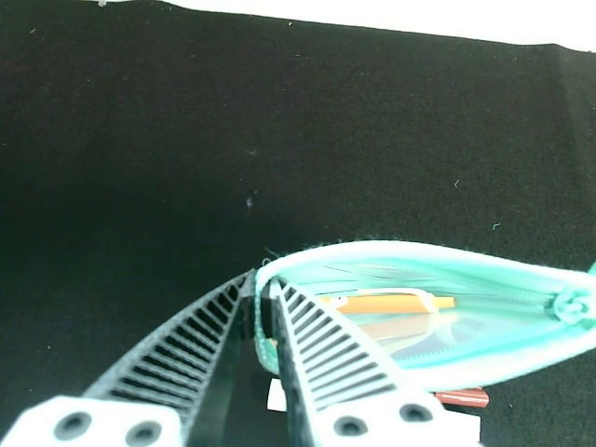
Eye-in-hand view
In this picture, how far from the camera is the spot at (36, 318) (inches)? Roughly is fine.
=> 12 in
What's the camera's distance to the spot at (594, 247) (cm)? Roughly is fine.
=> 34 cm
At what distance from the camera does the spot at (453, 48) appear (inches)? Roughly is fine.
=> 14 in
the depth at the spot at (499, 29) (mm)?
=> 375 mm
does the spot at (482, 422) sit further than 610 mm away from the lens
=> no
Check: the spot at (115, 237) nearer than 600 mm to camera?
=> yes
